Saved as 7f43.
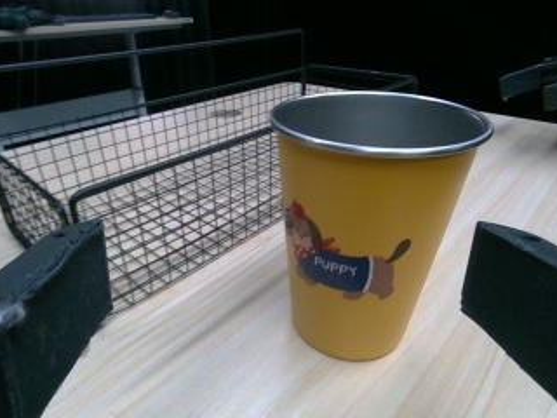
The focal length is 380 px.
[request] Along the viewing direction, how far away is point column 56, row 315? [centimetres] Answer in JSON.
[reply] {"value_cm": 6.4}
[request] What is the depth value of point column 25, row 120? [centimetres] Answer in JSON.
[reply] {"value_cm": 169.2}
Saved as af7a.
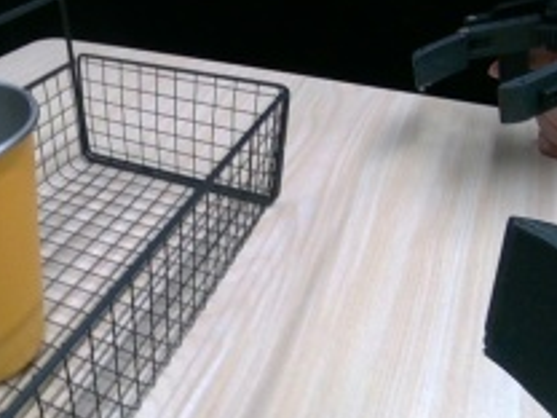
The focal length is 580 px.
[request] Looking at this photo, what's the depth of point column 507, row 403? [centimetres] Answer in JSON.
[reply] {"value_cm": 26.5}
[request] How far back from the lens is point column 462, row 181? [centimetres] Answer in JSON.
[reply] {"value_cm": 41.6}
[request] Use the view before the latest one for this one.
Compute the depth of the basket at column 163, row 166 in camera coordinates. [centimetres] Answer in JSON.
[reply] {"value_cm": 19.8}
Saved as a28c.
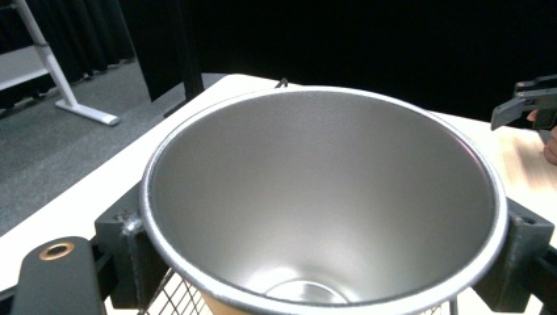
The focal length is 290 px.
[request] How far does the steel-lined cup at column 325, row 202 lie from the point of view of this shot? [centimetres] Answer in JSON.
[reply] {"value_cm": 11.2}
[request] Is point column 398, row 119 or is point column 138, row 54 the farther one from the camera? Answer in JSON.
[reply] {"value": "point column 138, row 54"}
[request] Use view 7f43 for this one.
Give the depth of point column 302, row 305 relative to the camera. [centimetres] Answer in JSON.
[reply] {"value_cm": 18.3}
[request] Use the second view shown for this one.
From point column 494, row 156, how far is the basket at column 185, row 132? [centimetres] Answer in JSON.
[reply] {"value_cm": 22.3}
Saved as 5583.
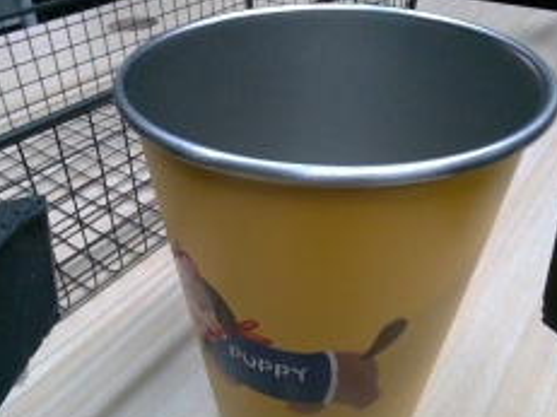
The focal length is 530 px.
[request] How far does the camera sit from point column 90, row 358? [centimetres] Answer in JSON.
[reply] {"value_cm": 18.5}
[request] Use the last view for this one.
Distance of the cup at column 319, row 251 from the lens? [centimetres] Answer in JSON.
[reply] {"value_cm": 8.5}
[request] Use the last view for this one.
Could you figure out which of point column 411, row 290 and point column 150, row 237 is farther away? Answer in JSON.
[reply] {"value": "point column 150, row 237"}
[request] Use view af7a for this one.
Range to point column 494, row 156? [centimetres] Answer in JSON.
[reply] {"value_cm": 44.8}
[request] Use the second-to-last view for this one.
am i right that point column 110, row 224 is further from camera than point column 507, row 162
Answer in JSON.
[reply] {"value": false}
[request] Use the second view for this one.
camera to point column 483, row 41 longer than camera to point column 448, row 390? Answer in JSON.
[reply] {"value": true}
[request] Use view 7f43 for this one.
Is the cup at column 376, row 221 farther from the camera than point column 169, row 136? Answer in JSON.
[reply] {"value": false}
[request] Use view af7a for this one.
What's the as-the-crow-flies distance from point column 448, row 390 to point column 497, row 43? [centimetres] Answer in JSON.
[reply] {"value_cm": 25.3}
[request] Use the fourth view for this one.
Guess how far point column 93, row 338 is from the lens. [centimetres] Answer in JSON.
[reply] {"value_cm": 19.2}
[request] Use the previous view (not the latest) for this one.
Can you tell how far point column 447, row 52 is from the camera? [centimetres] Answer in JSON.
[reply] {"value_cm": 65.7}
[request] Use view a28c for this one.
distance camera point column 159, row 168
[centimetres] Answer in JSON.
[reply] {"value_cm": 6.8}
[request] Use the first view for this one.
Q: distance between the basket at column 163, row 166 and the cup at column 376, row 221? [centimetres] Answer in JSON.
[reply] {"value_cm": 11.7}
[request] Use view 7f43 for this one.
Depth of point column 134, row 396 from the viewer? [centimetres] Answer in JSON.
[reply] {"value_cm": 16.6}
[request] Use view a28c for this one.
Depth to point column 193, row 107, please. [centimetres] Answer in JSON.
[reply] {"value_cm": 45.8}
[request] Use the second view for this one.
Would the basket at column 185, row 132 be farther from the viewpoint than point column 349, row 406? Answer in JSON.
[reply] {"value": true}
